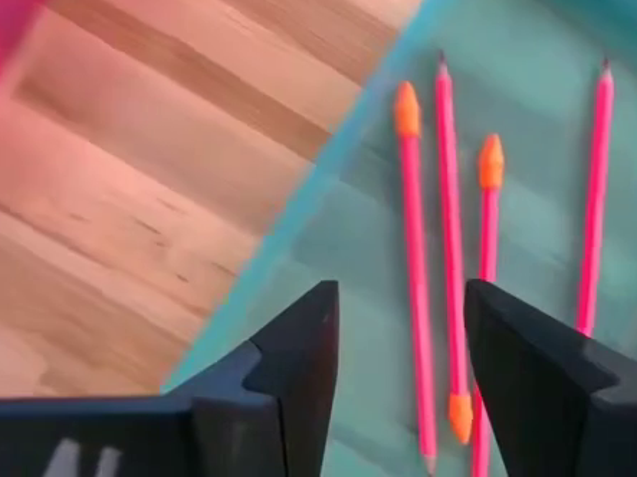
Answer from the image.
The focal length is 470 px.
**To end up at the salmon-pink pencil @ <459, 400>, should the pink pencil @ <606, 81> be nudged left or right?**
left

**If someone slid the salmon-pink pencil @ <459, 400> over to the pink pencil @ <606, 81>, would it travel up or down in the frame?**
up

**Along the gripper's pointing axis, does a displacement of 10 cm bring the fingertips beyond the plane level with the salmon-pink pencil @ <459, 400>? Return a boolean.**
true

